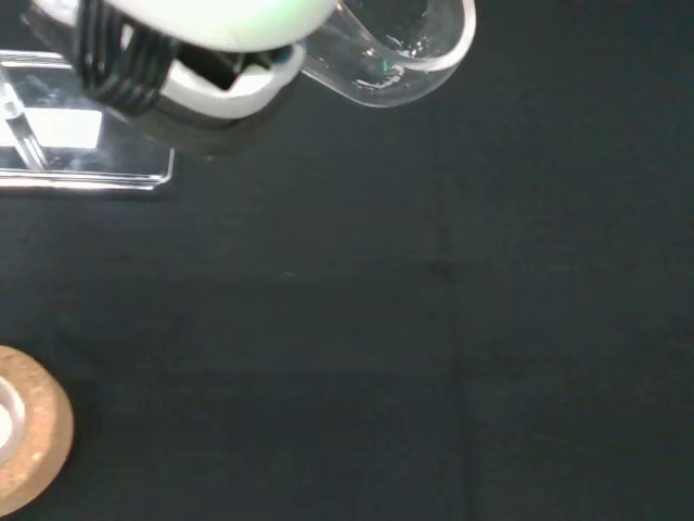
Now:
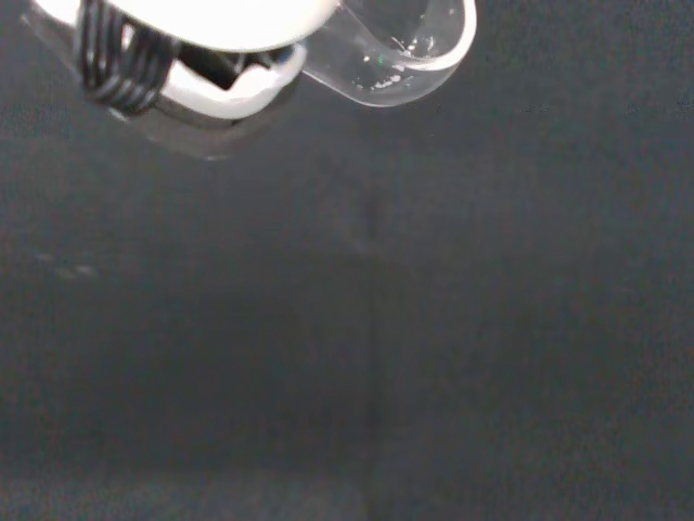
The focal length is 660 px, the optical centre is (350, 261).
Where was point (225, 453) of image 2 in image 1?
[378, 367]
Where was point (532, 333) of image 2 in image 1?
[556, 297]
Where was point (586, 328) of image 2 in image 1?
[590, 293]
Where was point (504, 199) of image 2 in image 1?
[530, 219]
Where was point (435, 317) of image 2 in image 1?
[493, 290]
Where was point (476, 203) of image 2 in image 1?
[513, 223]
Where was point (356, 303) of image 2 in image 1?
[444, 284]
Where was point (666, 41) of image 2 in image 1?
[631, 115]
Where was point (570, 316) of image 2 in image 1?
[580, 286]
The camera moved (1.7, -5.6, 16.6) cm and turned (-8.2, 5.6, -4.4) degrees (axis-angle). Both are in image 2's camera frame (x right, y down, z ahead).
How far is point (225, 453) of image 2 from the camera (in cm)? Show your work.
Same point in image 1: (378, 367)
Lens distortion: small
Corrected for the turn = (378, 367) rotated by (8.2, -5.6, 4.4) degrees = (309, 271)
Parallax in y = 271 − 453 = -182 px
Pixels from centre = 271 − 261 = 10 px
Depth = (focal length × move down − pixels from centre × move ahead) ÷ parallax = (660 × (-5.6) − 10 × 16.6) ÷ (-182) = (-3696 − 166) ÷ (-182) = -3862 ÷ (-182) = 21.2 cm
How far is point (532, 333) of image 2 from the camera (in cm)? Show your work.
Same point in image 1: (556, 297)
Lens distortion: small
Corrected for the turn = (556, 297) rotated by (8.2, -5.6, 4.4) degrees = (488, 216)
Parallax in y = 216 − 333 = -117 px
Pixels from centre = 216 − 261 = -45 px
Depth = (focal length × move down − pixels from centre × move ahead) ÷ parallax = (660 × (-5.6) − (-45) × 16.6) ÷ (-117) = (-3696 − (-747)) ÷ (-117) = -2949 ÷ (-117) = 25.2 cm
